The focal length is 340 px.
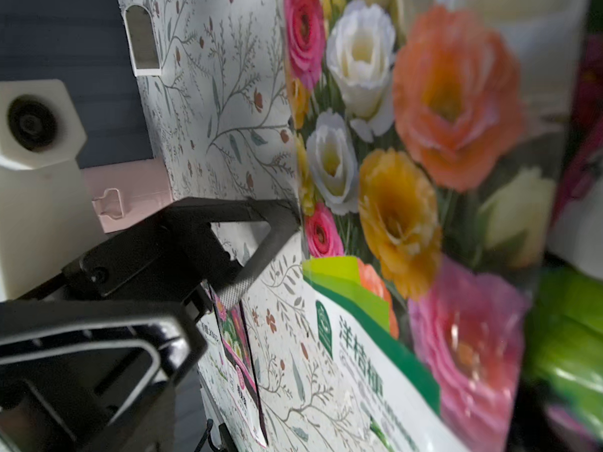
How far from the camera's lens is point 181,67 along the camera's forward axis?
0.298 metres

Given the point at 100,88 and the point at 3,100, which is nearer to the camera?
the point at 3,100

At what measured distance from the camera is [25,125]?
0.139 meters

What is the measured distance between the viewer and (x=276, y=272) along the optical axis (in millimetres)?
206

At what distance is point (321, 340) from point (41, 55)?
0.640 meters

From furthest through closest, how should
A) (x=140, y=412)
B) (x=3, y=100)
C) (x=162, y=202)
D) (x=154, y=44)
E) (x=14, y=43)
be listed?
(x=14, y=43) > (x=162, y=202) > (x=154, y=44) > (x=3, y=100) > (x=140, y=412)

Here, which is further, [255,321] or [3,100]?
[255,321]

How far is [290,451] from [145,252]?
0.184 metres

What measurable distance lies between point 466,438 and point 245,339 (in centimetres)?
24.5

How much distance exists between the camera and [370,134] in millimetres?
86

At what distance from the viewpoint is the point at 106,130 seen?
0.601 m

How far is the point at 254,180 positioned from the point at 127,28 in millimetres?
270

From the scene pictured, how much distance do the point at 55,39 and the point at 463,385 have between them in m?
0.712

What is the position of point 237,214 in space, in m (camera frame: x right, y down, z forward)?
(-0.032, -0.006, 0.171)

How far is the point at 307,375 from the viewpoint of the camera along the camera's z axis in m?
0.195

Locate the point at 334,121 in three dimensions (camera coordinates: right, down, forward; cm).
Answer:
(1.0, -2.9, 9.8)

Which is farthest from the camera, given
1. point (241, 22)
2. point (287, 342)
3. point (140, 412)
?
point (287, 342)

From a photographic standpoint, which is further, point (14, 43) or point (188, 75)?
point (14, 43)

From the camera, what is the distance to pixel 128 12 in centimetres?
35.2

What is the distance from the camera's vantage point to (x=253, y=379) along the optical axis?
30.3cm

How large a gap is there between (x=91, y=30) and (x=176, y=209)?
22.23 inches

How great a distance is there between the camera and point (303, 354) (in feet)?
0.642

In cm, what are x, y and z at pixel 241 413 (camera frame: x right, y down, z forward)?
(-6.5, 19.5, 39.2)
